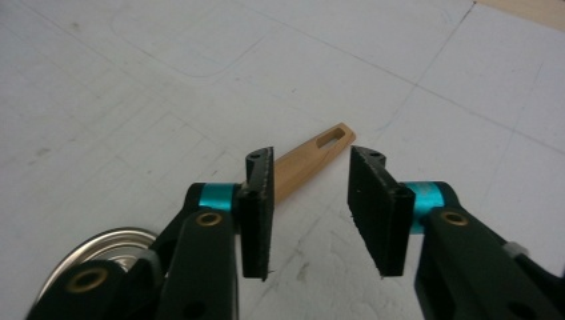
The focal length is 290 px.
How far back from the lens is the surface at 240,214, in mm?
It's roughly 76 mm from the lens.
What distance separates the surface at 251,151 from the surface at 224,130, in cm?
About 2.7 cm.
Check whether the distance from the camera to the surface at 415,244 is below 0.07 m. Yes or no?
no
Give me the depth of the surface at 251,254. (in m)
Its depth is about 0.079 m.
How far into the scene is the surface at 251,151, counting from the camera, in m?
Depth: 0.197 m.
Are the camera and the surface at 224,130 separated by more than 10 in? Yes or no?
no
